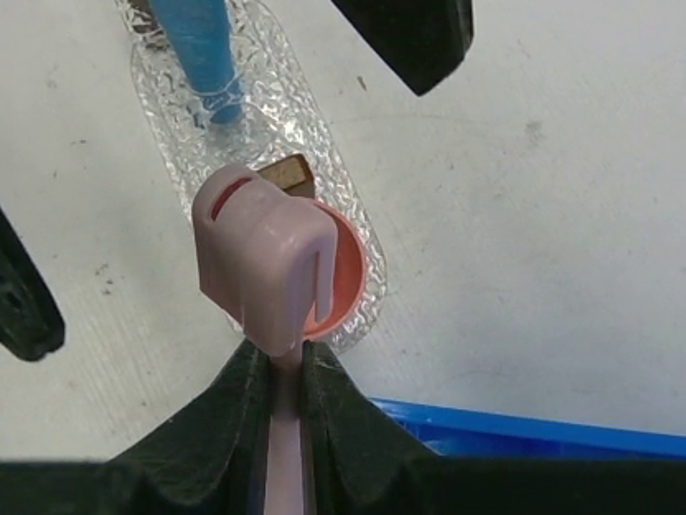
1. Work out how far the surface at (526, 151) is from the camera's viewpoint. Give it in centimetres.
About 48.0 cm.
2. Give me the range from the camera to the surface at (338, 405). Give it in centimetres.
About 10.1 cm.
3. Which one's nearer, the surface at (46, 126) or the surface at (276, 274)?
The surface at (276, 274).
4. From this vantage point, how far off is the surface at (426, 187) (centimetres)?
About 47.1 cm.
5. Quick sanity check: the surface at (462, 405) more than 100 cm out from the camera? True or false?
False.
